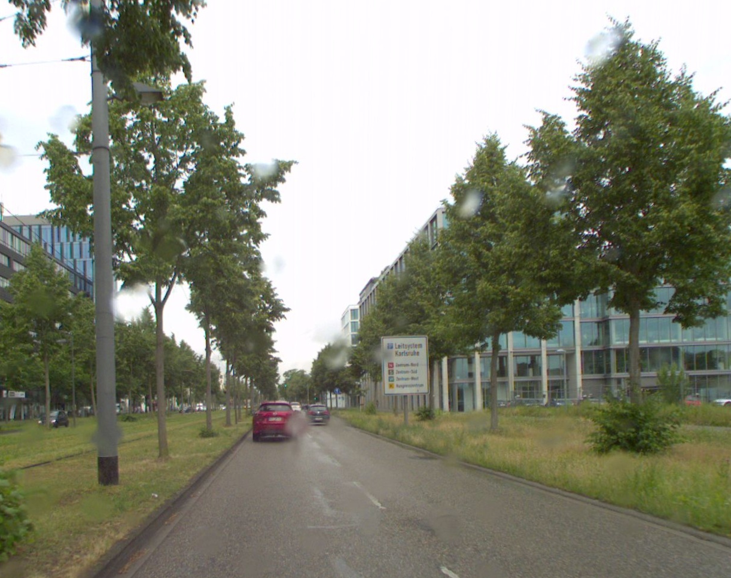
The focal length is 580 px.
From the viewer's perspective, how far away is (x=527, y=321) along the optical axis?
26.4m

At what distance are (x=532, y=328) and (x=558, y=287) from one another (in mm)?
9622

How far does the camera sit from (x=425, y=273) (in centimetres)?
3481

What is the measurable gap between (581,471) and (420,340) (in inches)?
781

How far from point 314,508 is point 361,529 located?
160 cm

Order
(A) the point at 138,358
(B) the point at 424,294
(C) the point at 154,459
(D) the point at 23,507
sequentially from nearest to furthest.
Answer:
(D) the point at 23,507, (C) the point at 154,459, (B) the point at 424,294, (A) the point at 138,358

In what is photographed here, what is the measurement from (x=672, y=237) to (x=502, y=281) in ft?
31.5

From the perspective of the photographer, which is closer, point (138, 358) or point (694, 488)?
point (694, 488)

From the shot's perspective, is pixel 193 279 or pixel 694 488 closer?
pixel 694 488

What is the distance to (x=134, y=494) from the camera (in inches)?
320

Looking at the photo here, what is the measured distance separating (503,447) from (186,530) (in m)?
11.3

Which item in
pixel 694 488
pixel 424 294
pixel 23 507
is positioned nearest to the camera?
pixel 23 507

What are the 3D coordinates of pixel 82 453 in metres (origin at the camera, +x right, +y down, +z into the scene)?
(-8.72, 4.88, 16.15)

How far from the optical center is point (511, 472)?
472 inches

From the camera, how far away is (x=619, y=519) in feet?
24.6

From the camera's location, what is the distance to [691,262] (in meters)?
15.4

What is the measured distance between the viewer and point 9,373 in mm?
48994

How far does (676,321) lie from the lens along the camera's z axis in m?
16.6

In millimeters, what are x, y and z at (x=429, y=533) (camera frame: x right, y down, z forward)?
(715, 2757, 6496)

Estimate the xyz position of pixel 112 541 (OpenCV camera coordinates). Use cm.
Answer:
(-251, 245, 512)

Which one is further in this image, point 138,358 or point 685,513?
point 138,358

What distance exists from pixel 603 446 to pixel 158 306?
11.8m

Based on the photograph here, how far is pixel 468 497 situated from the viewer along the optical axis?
30.0 feet
